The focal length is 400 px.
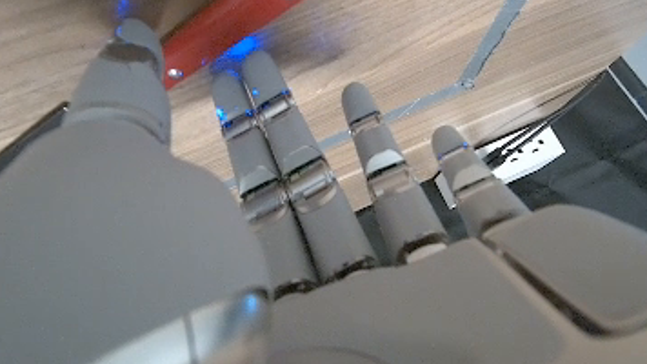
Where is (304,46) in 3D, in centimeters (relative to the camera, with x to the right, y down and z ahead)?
(-0.9, -5.6, 18.0)

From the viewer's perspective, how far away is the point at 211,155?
0.753 ft

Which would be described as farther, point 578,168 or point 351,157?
point 578,168

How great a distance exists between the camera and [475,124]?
1.372 ft

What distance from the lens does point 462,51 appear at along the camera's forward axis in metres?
0.256

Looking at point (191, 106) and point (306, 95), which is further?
point (306, 95)

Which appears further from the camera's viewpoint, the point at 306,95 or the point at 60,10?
the point at 306,95

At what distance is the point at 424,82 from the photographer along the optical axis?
0.271m

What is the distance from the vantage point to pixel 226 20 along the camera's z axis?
0.446 ft

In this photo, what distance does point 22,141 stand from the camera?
0.496 ft

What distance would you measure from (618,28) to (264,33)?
33.3cm

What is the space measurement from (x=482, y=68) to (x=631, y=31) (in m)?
0.186

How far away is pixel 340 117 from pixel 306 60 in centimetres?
7.5

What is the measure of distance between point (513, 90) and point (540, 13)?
11.9cm

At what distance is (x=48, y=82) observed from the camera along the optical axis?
134 mm

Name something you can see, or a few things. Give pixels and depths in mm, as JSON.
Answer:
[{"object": "red handle", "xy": [248, 0], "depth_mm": 133}]

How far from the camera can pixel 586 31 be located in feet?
1.049

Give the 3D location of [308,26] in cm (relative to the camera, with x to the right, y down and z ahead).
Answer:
(-0.7, -6.0, 16.9)
